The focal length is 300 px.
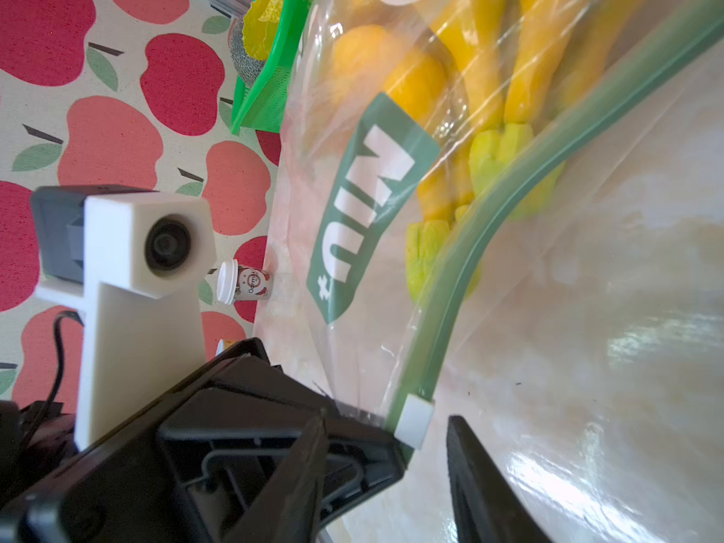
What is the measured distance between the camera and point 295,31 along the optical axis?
0.335 m

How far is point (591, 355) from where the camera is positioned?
126 mm

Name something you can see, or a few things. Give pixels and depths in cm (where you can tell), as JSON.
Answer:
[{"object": "white zip slider", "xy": [414, 421], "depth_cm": 9.2}, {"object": "green zip track", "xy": [487, 226]}]

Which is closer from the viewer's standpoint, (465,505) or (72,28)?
(465,505)

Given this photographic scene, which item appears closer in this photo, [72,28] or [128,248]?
[128,248]

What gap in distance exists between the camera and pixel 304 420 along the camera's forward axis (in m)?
0.098

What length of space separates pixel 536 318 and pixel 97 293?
17.2 cm

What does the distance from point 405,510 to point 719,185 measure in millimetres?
226

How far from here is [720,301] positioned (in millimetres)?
96

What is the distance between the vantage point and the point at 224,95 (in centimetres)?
64.3

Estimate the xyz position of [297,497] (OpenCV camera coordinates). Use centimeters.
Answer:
(-1.4, 4.7, 7.0)

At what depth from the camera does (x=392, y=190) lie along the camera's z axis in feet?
0.371

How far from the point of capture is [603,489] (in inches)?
4.58

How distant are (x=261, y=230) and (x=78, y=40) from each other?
40.2cm

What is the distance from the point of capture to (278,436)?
0.097 meters

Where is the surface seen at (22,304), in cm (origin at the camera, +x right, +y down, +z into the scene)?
(-51.2, 4.6, 49.5)

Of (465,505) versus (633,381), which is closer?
(465,505)

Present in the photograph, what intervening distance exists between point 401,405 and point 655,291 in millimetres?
107
